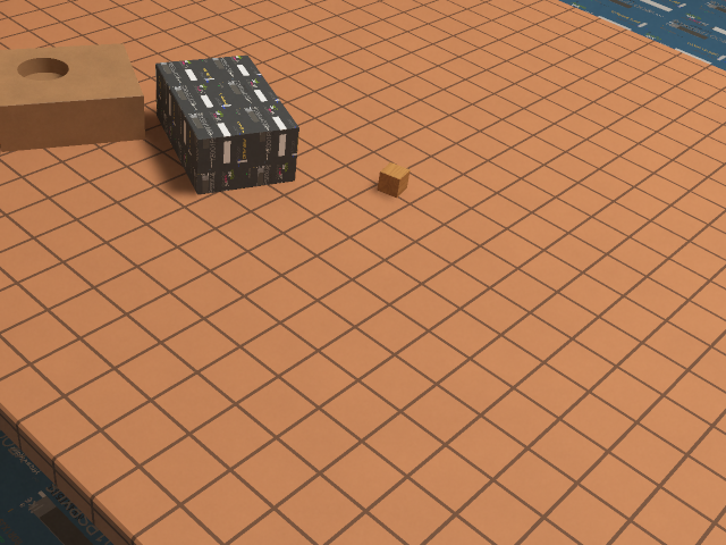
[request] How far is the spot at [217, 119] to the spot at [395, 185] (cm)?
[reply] 18 cm.
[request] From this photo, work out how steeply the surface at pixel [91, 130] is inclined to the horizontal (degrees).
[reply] 90 deg.
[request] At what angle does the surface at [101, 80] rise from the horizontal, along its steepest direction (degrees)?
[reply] 0 deg.
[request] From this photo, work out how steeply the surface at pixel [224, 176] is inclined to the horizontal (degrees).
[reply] 90 deg.
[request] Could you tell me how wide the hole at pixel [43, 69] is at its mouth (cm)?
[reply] 5 cm.
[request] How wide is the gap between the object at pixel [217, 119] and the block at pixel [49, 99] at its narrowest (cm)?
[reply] 2 cm.
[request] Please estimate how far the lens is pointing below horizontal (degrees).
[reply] 38 deg.
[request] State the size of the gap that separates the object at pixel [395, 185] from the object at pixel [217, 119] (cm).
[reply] 8 cm.
